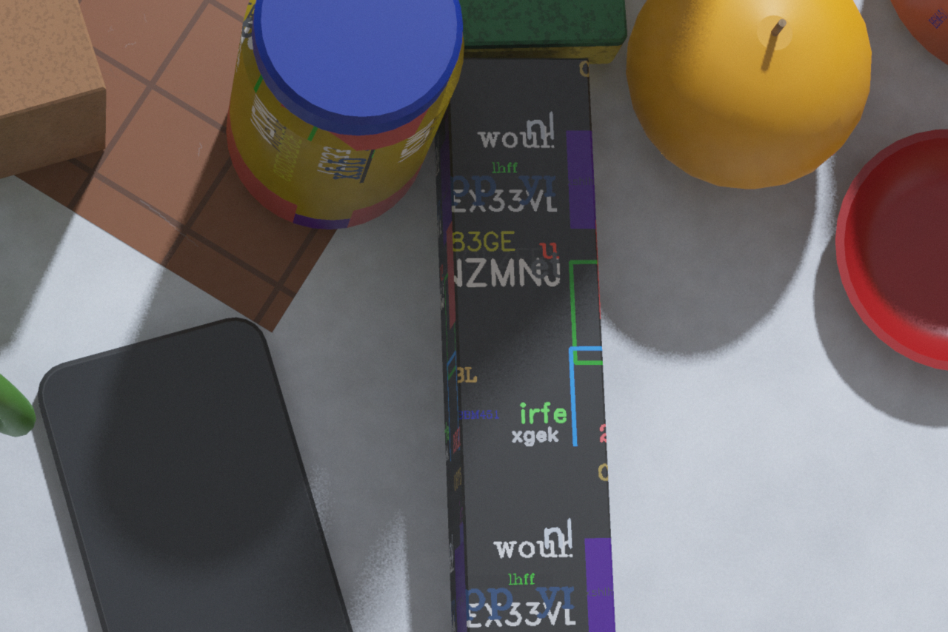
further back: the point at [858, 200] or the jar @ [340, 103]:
point at [858, 200]
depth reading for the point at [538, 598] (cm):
87.2
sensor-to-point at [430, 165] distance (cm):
93.6
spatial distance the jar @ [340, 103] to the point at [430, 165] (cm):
13.0
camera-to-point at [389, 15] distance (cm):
81.6
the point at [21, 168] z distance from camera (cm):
91.1
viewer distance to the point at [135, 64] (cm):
93.0
